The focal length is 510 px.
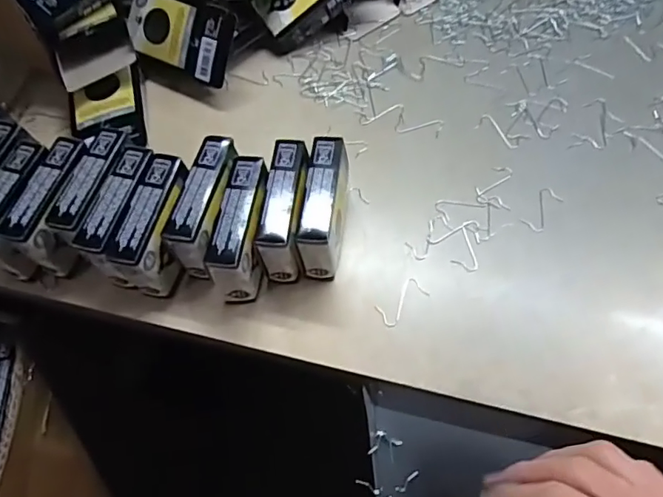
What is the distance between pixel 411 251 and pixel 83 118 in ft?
0.835

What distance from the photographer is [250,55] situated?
42.5 centimetres

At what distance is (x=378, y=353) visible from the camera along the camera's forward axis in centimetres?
30.8

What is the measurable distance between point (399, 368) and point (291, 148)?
14.7 centimetres

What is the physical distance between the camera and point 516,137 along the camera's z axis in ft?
1.240

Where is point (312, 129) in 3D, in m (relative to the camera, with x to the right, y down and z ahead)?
(-0.014, -0.089, 0.385)

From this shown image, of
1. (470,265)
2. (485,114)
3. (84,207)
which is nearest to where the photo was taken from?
(84,207)

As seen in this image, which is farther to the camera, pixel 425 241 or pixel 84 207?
pixel 425 241

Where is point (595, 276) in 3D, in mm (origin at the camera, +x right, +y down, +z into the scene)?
(169, 18, 330)

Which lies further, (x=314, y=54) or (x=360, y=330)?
(x=314, y=54)

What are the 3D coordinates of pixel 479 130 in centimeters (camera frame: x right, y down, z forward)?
(11.0, -8.8, 38.2)

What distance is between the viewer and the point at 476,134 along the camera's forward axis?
15.01 inches

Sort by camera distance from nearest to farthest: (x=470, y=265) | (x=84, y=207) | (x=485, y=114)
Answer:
(x=84, y=207), (x=470, y=265), (x=485, y=114)

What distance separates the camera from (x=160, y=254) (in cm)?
30.3

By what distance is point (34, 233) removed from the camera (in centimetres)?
29.6

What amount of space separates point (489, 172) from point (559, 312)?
109 mm

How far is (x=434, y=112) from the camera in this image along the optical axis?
39.1 centimetres

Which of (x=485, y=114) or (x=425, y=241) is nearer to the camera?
(x=425, y=241)

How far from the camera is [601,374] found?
301 mm

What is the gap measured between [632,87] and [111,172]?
1.257 feet

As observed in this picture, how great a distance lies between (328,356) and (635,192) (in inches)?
9.50

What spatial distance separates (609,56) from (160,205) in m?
0.364

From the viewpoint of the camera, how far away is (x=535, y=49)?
41.7 centimetres
